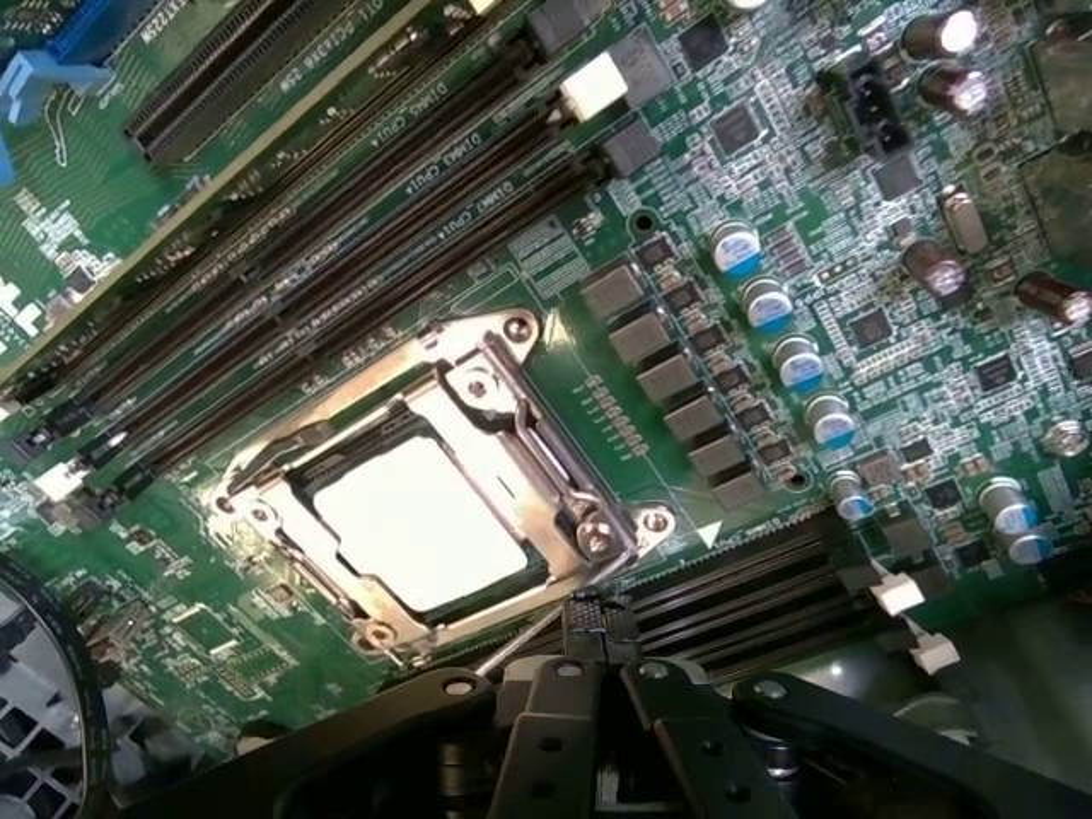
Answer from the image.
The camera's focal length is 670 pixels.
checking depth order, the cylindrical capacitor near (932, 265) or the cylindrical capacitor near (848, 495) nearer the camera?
cylindrical capacitor near (932, 265)

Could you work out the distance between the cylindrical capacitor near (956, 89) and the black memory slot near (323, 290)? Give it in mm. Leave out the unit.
115

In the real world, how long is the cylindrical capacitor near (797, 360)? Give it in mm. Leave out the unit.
11

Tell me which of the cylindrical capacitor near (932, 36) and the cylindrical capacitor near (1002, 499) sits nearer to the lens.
cylindrical capacitor near (932, 36)

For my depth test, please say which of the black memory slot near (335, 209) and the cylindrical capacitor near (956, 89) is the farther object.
black memory slot

